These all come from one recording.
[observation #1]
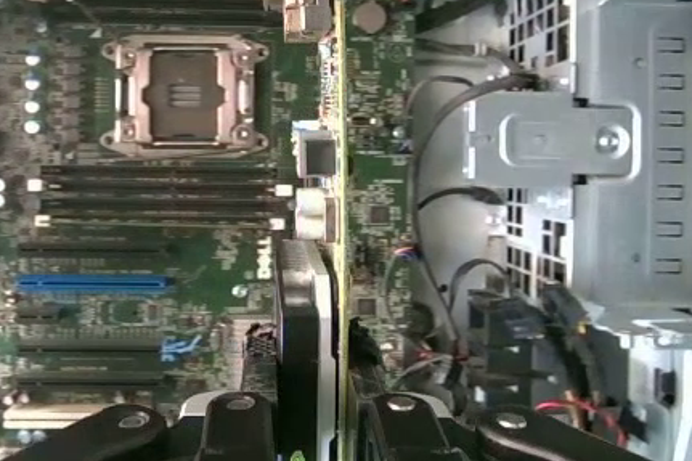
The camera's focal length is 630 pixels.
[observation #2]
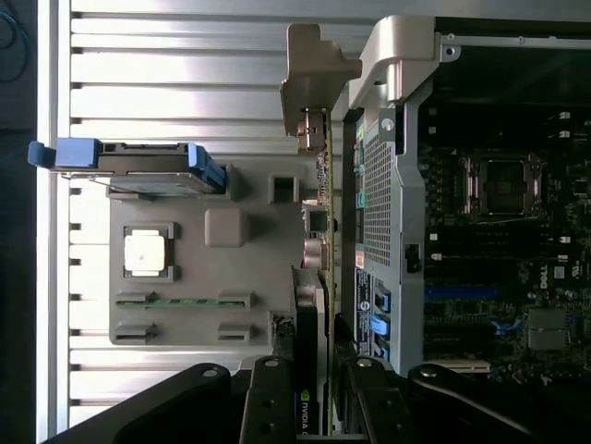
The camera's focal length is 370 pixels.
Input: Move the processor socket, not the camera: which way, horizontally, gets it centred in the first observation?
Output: right
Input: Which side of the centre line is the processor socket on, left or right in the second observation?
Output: right
